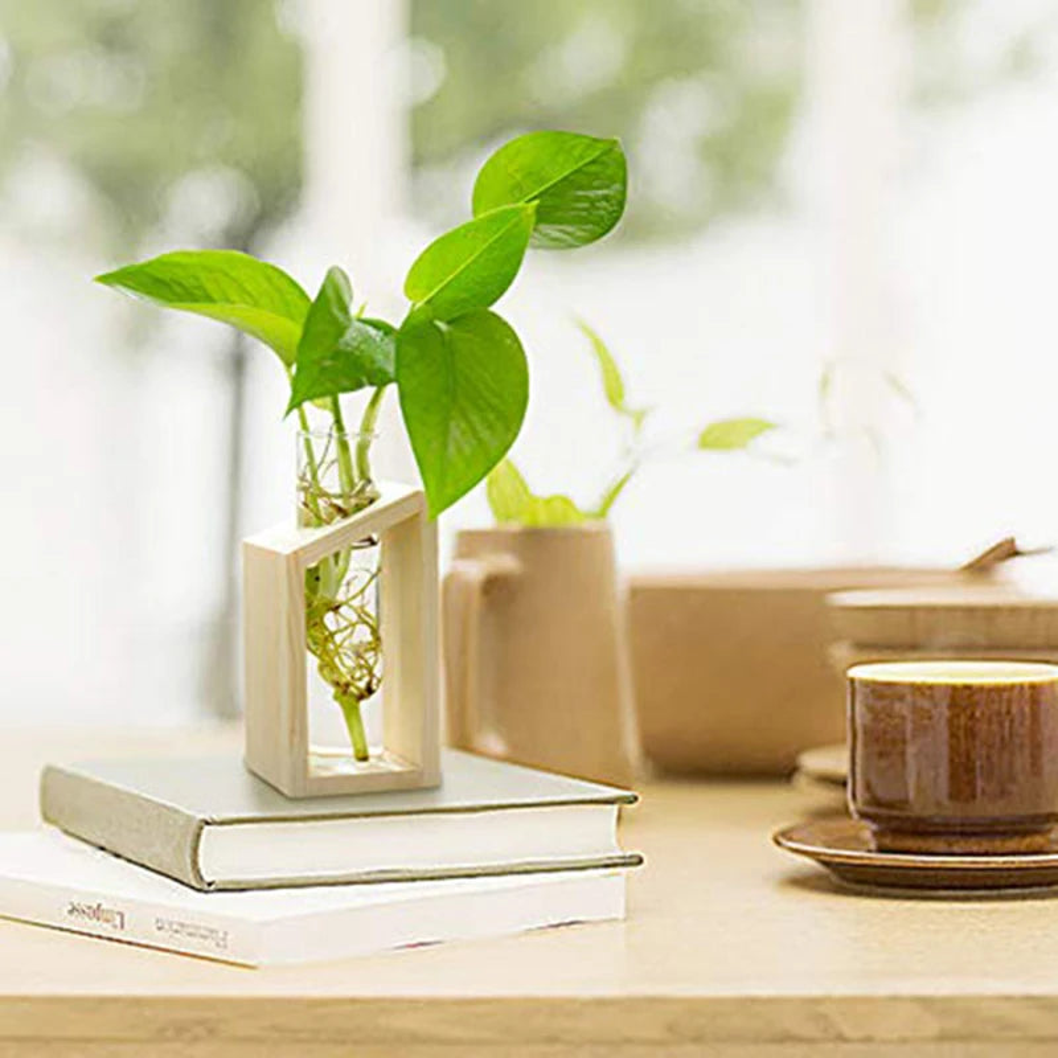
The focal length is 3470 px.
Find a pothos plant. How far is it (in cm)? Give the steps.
Location: (409, 353)
Opposite edges: (308, 644), (541, 131)
Size in pixels = √((541 − 308)² + (644 − 131)²) = 563 px
Actual size ≈ 20.9 cm
Depth = focal length × actual size / size in pixels = 3470 × 20.9 / 563 = 128.8 cm
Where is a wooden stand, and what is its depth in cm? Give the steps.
Location: (398, 650)
Opposite edges: (329, 792), (382, 483)
Size in pixels = √((382 − 329)² + (792 − 483)²) = 314 px
Actual size ≈ 11.8 cm
Depth = focal length × actual size / size in pixels = 3470 × 11.8 / 314 = 130.4 cm
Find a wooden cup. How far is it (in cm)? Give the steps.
Location: (540, 650)
Opposite edges: (511, 528), (569, 774)
Size in pixels = √((569 − 511)² + (774 − 528)²) = 253 px
Actual size ≈ 11.2 cm
Depth = focal length × actual size / size in pixels = 3470 × 11.2 / 253 = 153.6 cm
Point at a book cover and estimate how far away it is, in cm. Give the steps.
Location: (343, 829)
Opposite edges: (41, 808), (612, 829)
Size in pixels = √((612 − 41)² + (829 − 808)²) = 571 px
Actual size ≈ 20.7 cm
Depth = focal length × actual size / size in pixels = 3470 × 20.7 / 571 = 125.8 cm
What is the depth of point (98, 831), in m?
1.33
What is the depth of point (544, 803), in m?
1.26
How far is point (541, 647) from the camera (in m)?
1.53
